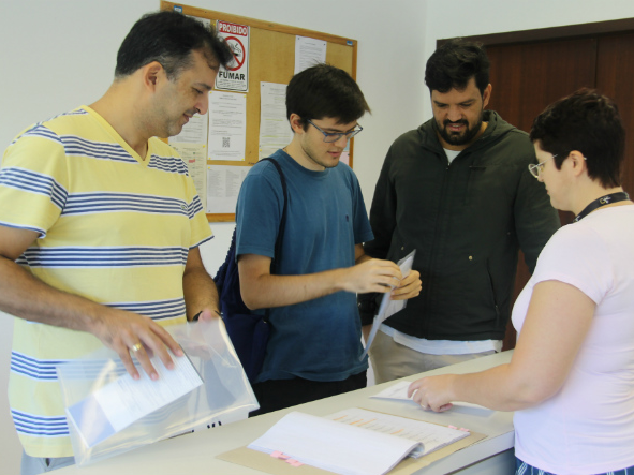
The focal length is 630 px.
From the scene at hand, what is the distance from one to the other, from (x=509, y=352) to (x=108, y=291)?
1.30 metres

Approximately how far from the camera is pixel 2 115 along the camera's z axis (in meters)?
2.45

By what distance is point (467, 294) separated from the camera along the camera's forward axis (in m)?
2.04

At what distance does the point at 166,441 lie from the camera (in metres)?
1.29

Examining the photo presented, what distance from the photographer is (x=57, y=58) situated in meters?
2.58

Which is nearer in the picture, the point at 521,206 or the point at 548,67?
the point at 521,206

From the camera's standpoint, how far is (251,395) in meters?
1.28

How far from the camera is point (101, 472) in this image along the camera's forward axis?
1132mm

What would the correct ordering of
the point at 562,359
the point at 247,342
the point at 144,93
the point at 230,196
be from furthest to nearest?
the point at 230,196
the point at 247,342
the point at 144,93
the point at 562,359

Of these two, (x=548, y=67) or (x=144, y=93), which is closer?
(x=144, y=93)

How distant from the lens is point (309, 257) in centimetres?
179

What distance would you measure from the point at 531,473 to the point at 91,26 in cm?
238

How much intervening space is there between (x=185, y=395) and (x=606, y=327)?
2.60ft

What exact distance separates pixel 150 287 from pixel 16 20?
1.66 m

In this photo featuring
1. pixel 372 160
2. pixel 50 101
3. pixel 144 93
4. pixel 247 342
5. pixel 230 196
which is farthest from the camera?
pixel 372 160

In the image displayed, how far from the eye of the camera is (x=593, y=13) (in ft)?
10.9

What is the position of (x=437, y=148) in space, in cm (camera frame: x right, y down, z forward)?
(41, -30, 213)

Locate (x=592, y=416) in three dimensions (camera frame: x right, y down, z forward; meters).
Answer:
(0.52, 0.34, 1.20)

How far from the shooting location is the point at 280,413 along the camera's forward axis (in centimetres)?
146

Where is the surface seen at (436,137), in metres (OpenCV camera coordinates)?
(0.41, -0.34, 2.15)

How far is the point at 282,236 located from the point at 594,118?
864 millimetres

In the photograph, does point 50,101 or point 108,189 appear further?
point 50,101

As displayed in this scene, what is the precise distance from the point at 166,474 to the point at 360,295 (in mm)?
1224
